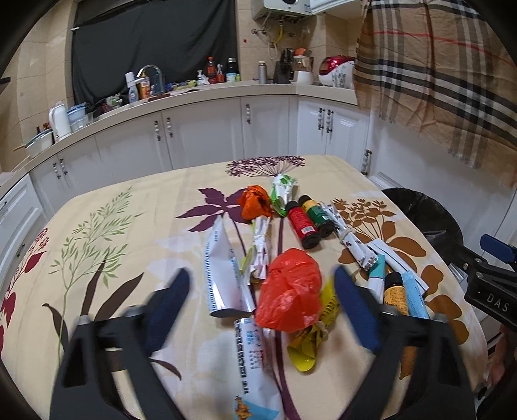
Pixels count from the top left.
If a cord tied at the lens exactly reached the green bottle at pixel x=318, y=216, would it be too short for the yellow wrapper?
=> no
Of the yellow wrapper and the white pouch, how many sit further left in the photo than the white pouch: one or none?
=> none
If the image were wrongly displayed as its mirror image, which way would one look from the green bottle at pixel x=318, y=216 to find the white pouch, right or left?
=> right
